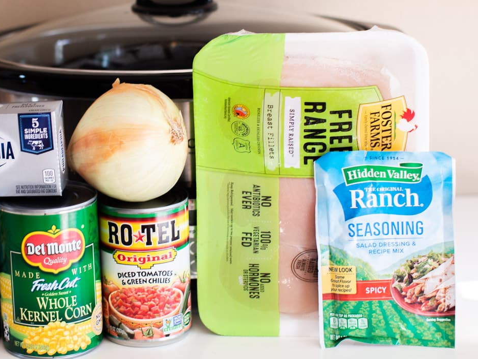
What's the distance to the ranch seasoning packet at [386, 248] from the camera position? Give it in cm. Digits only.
76.5

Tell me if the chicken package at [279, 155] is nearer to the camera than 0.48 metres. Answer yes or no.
no

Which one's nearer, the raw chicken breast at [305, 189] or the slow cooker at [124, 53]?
raw chicken breast

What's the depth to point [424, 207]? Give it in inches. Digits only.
29.9

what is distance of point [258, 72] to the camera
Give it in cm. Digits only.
76.4

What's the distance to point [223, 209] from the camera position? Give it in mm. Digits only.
788

